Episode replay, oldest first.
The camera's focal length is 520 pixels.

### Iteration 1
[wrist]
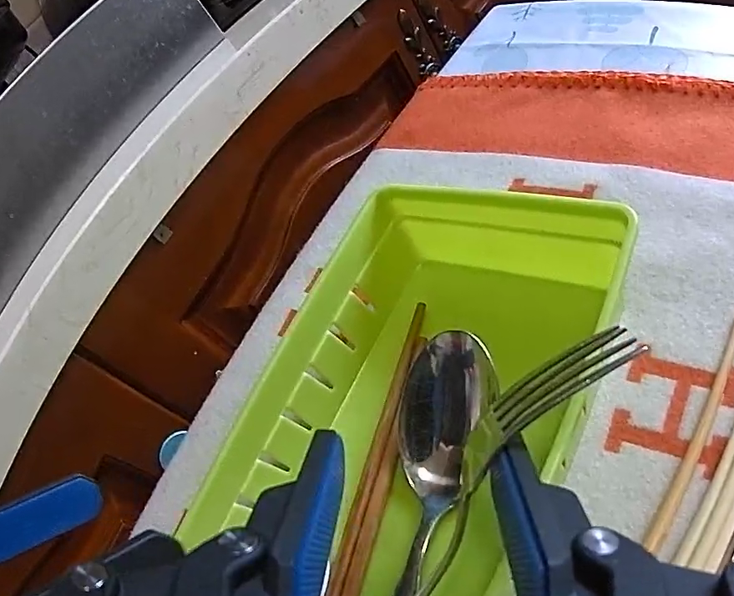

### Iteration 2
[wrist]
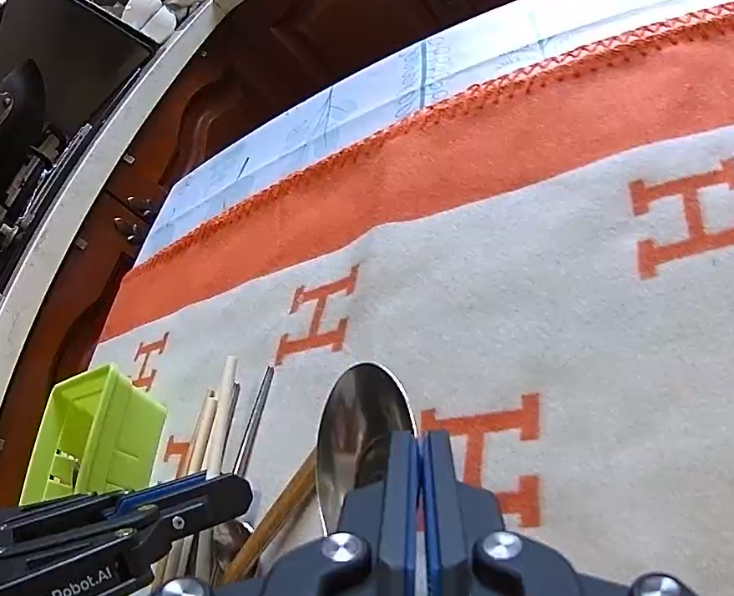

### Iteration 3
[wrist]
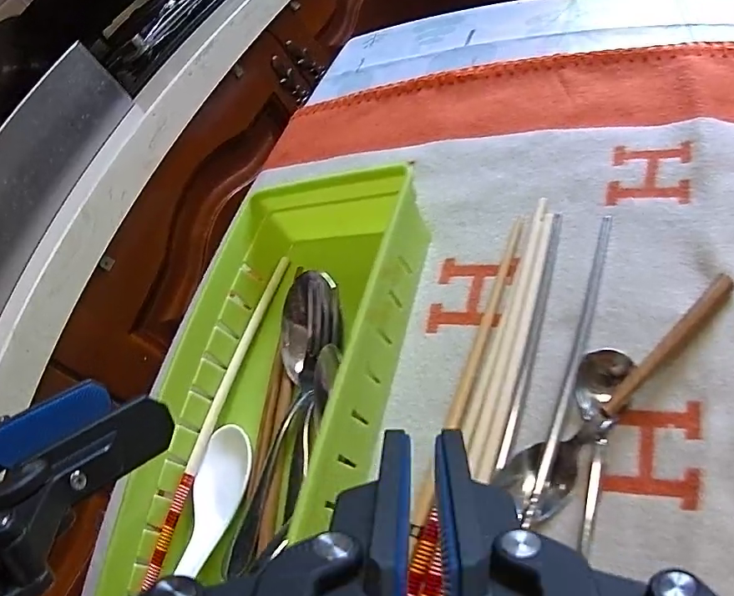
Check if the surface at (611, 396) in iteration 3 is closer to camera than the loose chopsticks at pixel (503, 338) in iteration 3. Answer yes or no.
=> yes
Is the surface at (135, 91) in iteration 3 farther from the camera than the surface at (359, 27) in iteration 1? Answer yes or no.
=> yes
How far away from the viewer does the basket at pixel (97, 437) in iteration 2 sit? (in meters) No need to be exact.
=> 0.25
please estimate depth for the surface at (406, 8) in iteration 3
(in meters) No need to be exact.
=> 0.74
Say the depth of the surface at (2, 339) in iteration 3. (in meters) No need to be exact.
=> 0.31
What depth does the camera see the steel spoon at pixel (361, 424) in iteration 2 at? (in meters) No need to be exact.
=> 0.13
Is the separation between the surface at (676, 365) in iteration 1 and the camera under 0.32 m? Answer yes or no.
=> yes
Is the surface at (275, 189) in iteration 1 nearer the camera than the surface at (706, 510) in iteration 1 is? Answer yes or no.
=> no
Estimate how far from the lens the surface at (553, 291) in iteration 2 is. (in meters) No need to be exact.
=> 0.18
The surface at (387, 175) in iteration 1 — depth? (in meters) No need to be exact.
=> 0.31
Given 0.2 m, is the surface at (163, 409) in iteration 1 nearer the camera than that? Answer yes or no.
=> no
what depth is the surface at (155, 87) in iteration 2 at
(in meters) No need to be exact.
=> 0.61
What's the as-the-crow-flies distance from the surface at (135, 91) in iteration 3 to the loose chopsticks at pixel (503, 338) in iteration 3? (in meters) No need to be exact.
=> 0.43
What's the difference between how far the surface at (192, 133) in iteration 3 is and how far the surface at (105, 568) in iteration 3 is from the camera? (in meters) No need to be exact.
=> 0.23
